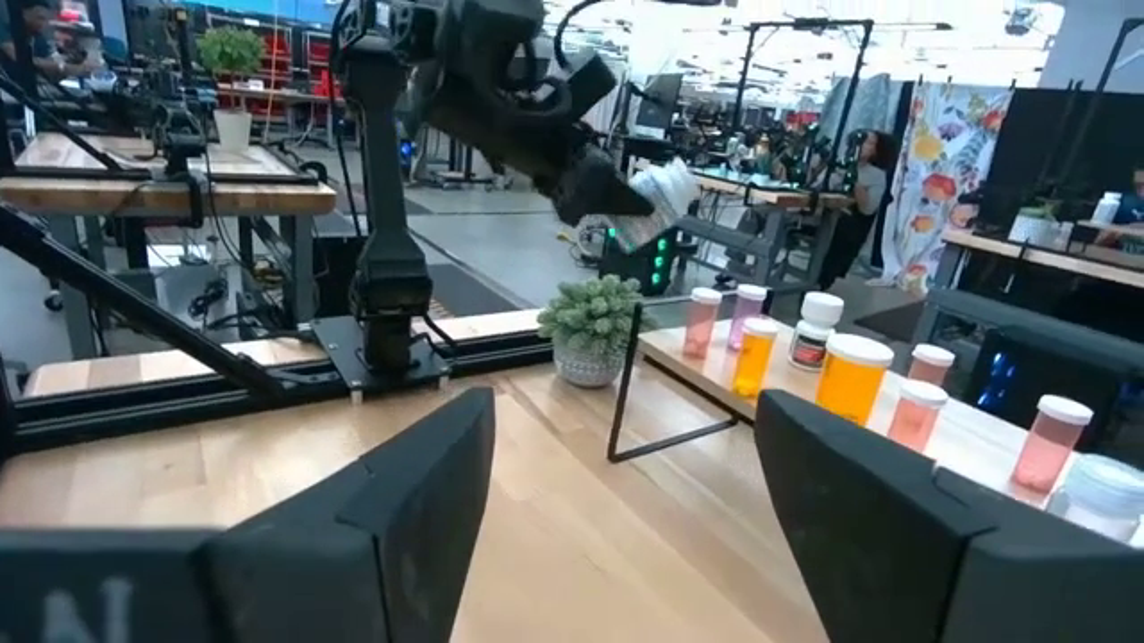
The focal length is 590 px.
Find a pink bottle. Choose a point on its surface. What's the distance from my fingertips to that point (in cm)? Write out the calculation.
Where the fingertips would meet: pixel (624, 421), depth ≈ 10.9 cm
Pink bottle: pixel (1062, 420), depth ≈ 37.6 cm
Ahead = object depth - fingertip depth = 37.6 - 10.9 = 26.7 cm
Right of the fingertips ≈ 31.1 cm
Down from the fingertips ≈ 4.6 cm
Total distance = sqrt(ahead^2 + right^2 + down^2) = sqrt(26.7^2 + 31.1^2 + 4.6^2) = 41.2 cm
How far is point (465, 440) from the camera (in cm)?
9.1
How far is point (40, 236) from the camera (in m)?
0.479
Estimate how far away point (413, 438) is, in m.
0.084
